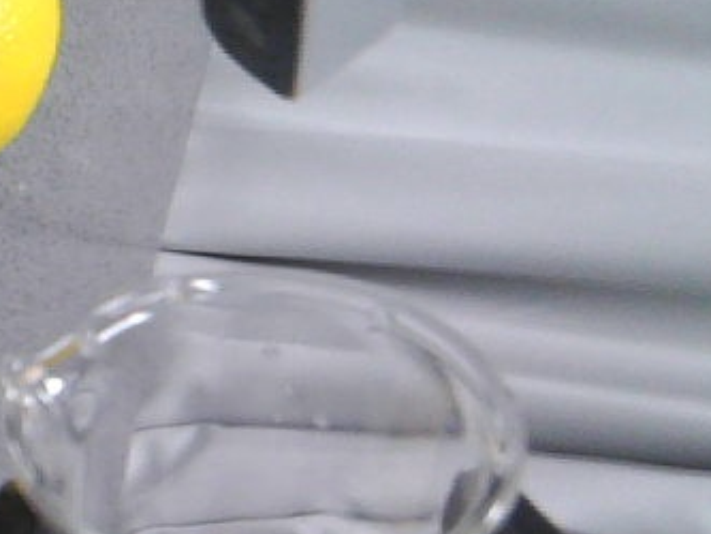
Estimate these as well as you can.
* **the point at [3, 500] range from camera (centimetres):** 10.6
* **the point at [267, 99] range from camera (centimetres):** 69.7
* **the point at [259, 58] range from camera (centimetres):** 15.2
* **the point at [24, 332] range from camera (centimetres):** 48.4
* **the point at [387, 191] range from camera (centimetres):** 65.9
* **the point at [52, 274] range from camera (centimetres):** 50.5
